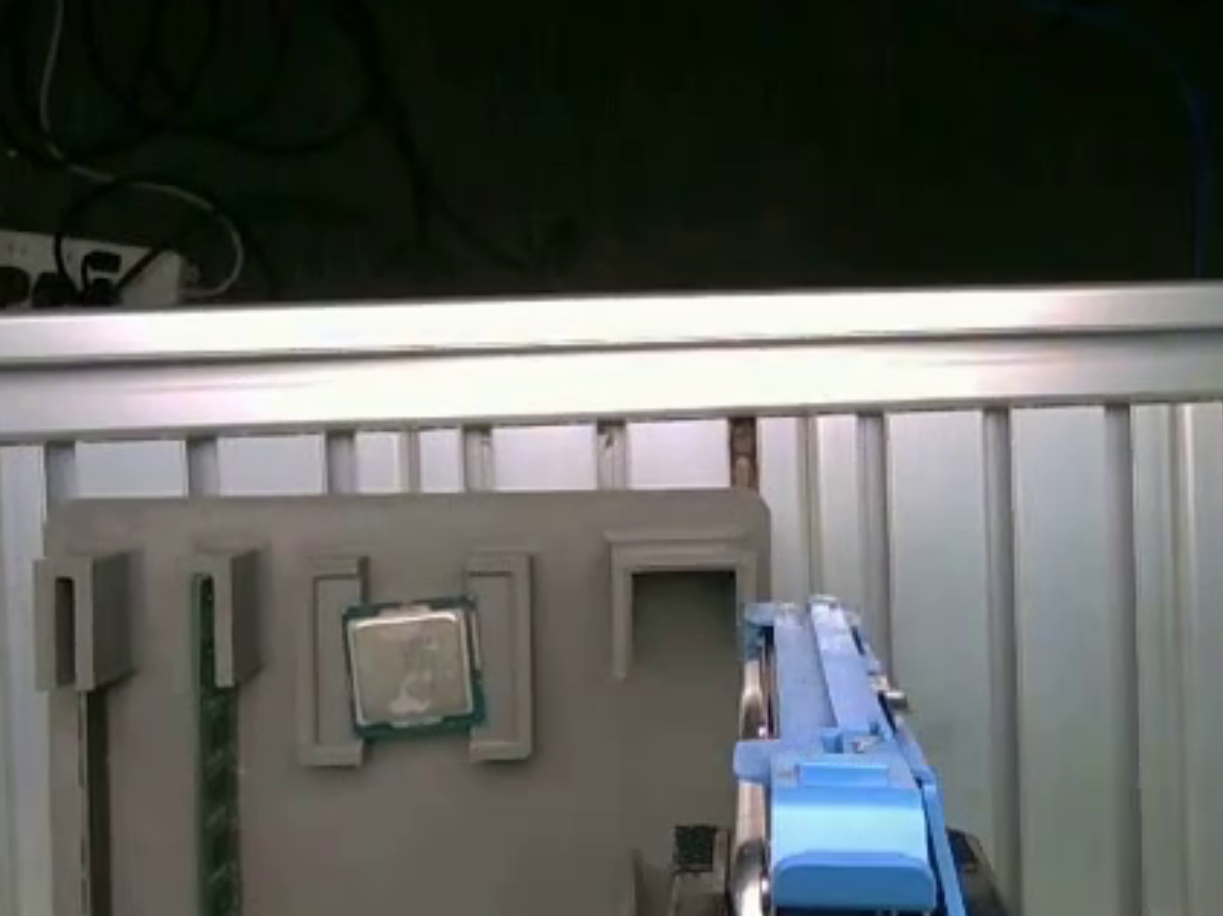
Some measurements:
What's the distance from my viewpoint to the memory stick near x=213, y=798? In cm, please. 31.0 cm, roughly.
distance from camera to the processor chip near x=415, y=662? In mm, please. It's roughly 321 mm from the lens.
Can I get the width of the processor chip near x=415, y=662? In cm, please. I'd estimate 3.6 cm.
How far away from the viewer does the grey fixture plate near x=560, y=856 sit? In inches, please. 13.3 in, roughly.
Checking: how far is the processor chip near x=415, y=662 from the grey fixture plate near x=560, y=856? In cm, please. It comes to 7.4 cm.
